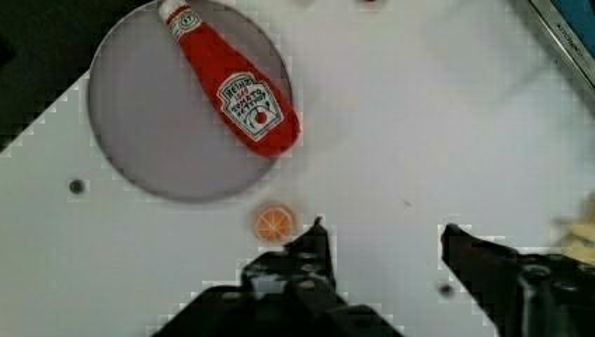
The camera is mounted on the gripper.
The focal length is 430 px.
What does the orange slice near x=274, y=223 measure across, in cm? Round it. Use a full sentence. Width-wise, the orange slice near x=274, y=223 comes in at 6 cm.
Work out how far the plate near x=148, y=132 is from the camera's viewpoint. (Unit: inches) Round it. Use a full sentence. The plate near x=148, y=132 has a depth from the camera of 20 in.
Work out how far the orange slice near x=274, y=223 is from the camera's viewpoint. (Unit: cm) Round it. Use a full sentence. The orange slice near x=274, y=223 is at a depth of 54 cm.
